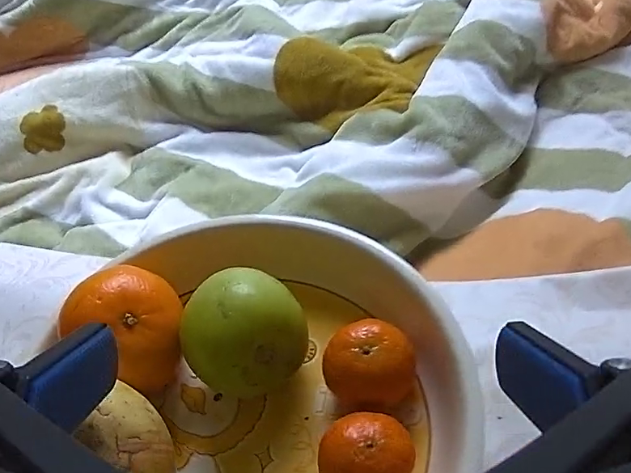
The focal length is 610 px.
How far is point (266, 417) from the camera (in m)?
0.24
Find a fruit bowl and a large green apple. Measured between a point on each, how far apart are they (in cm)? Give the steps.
Fruit bowl: pixel (237, 445), depth ≈ 23.3 cm
Large green apple: pixel (242, 322), depth ≈ 22.6 cm
Difference across the image ≈ 5.6 cm
Depth difference = 23.3 - 22.6 = 0.7 cm
Total distance = √(difference across the image² + depth difference²) = √(5.6² + 0.7²) = 5.6 cm
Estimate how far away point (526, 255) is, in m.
0.43
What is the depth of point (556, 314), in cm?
26.3
